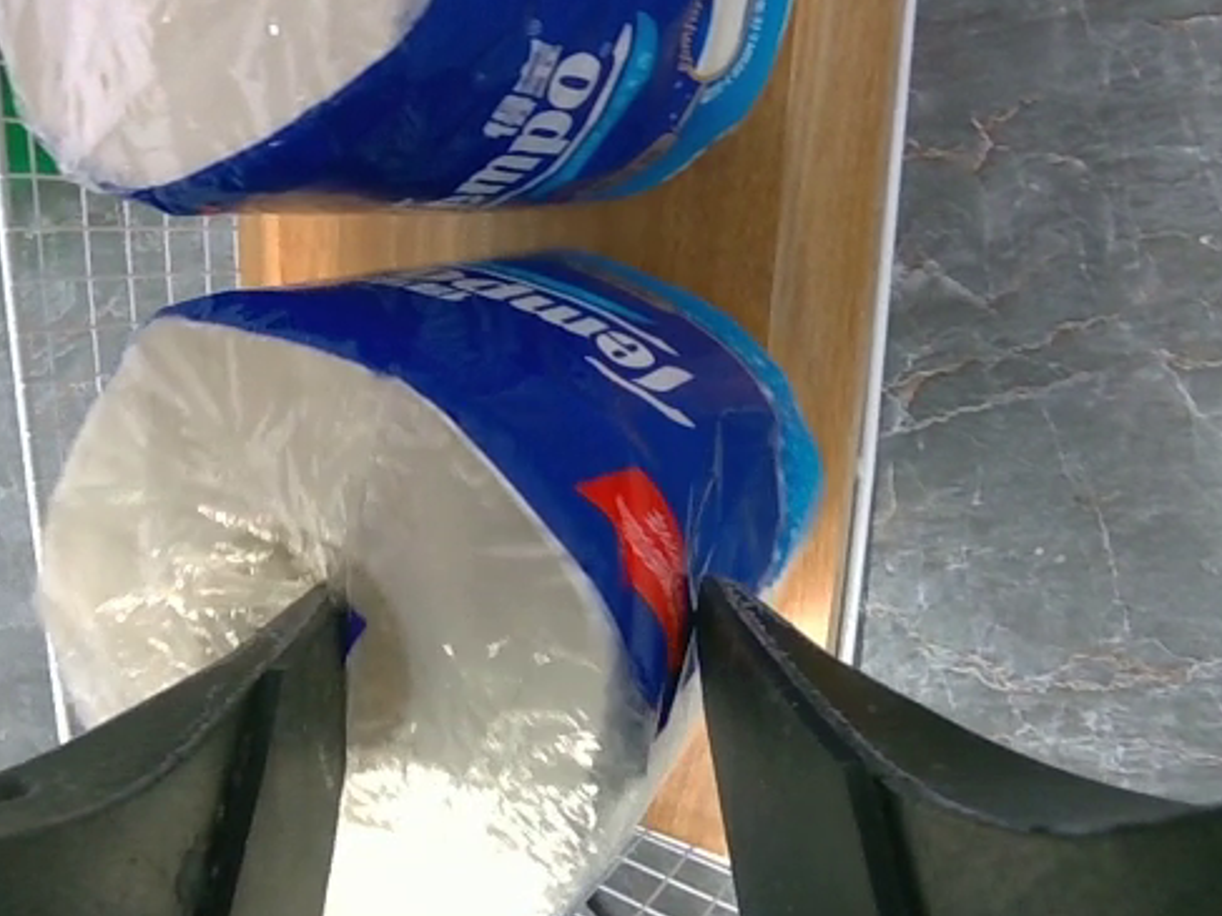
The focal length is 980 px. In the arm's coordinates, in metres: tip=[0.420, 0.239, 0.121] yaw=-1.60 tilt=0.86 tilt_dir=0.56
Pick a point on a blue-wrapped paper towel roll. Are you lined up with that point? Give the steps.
Blue-wrapped paper towel roll: at (515, 450)
Spot straight below the gripper: (529, 600)
Gap right in the picture ~ 0.012 m
Gap up in the picture ~ 0.027 m
Picture right, in the arm's axes = (cos(yaw), sin(yaw)) = (cos(-1.60), sin(-1.60)) = (-0.029, -1.000)
Picture up, in the arm's axes = (-sin(yaw), cos(yaw)) = (1.000, -0.029)
Move = gap right * picture right + gap up * picture up = 0.012 * (-0.029, -1.000) + 0.027 * (1.000, -0.029) = (0.027, -0.013) m
Target = tip + move = (0.420, 0.239) + (0.027, -0.013) = (0.447, 0.226) m
Distance to move = sqrt(0.027**2 + (-0.013)**2) = 0.030 m
Lined up (within 0.02 m)? 0.030 >= 0.02, so no
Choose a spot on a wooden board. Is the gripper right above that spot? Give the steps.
Wooden board: at (774, 224)
Spot straight below the gripper: (529, 600)
Gap right in the picture ~ 0.005 m
Gap up in the picture ~ 0.060 m
Picture right, in the arm's axes = (cos(yaw), sin(yaw)) = (cos(-1.60), sin(-1.60)) = (-0.029, -1.000)
Picture up, in the arm's axes = (-sin(yaw), cos(yaw)) = (1.000, -0.029)
Move = gap right * picture right + gap up * picture up = 0.005 * (-0.029, -1.000) + 0.060 * (1.000, -0.029) = (0.060, -0.007) m
Target = tip + move = (0.420, 0.239) + (0.060, -0.007) = (0.480, 0.232) m
Distance to move = sqrt(0.060**2 + (-0.007)**2) = 0.060 m
Lined up (within 0.02 m)? 0.060 >= 0.02, so no
